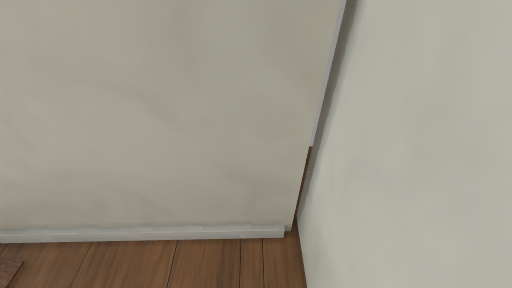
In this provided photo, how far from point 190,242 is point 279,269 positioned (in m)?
0.553

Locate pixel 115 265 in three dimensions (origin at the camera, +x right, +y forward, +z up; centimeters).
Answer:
(-80.2, 128.9, -69.3)

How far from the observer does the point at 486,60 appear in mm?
256

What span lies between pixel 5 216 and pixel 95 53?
1290 millimetres

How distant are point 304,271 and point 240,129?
0.934 m

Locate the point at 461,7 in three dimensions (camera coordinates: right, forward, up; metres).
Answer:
(0.259, 0.285, 0.172)

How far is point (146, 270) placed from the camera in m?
1.268

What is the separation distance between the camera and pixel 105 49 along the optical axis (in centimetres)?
61.9

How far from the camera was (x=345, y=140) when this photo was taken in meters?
0.658

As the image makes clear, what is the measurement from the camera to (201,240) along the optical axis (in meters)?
1.385

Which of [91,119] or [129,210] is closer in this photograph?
[91,119]

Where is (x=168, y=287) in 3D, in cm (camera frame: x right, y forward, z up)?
(-46.8, 120.8, -76.8)

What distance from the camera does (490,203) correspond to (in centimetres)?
25.4

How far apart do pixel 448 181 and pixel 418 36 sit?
0.750 ft

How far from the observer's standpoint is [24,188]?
3.482 ft

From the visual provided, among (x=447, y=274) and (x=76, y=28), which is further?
(x=76, y=28)

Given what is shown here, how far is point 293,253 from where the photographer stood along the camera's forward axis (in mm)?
1325

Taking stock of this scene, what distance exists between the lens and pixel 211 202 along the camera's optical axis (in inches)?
46.17

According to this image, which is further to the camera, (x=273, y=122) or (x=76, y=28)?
(x=273, y=122)

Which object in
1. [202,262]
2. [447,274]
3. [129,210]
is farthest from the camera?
[202,262]

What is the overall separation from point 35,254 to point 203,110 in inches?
58.20

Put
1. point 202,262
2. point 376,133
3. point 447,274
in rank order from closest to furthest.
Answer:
1. point 447,274
2. point 376,133
3. point 202,262
